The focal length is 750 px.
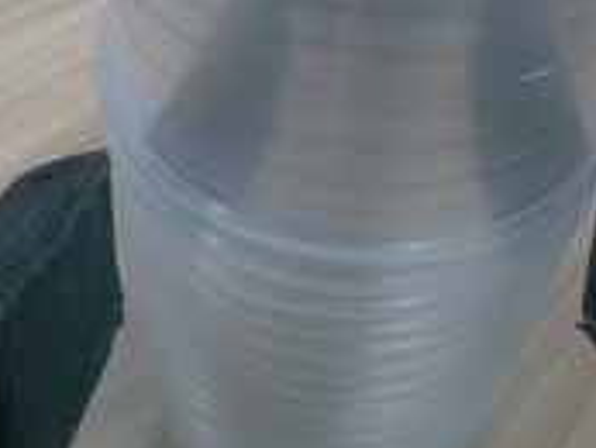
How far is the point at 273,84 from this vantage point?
76 mm

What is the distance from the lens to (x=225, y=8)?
0.072 metres

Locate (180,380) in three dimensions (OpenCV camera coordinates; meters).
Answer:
(-0.020, 0.027, 0.129)

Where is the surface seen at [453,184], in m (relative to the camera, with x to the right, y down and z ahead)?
(0.017, -0.004, 0.083)

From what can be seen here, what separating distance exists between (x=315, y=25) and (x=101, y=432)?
12.8 centimetres

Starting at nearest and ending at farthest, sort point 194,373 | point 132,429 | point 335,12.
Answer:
point 335,12, point 194,373, point 132,429

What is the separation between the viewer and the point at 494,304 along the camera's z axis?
0.335 feet

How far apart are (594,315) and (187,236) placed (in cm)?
5.7

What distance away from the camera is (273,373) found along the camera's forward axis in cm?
10.9

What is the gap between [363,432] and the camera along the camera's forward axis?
12.0 cm

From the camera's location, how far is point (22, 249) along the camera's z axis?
0.075 meters

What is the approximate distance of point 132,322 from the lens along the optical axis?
187 millimetres

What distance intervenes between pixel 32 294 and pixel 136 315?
0.119 metres

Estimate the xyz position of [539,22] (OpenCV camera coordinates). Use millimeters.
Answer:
(23, -20, 72)

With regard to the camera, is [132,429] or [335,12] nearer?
[335,12]

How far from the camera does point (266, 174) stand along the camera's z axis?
8.4cm

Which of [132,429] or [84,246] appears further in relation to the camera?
[132,429]

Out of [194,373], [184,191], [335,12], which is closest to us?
[335,12]

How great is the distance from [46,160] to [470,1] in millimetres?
179

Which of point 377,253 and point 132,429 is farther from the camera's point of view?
point 132,429

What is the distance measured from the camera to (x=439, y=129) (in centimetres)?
7.7

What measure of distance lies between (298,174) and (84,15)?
0.212m

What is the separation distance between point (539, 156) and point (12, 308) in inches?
2.14
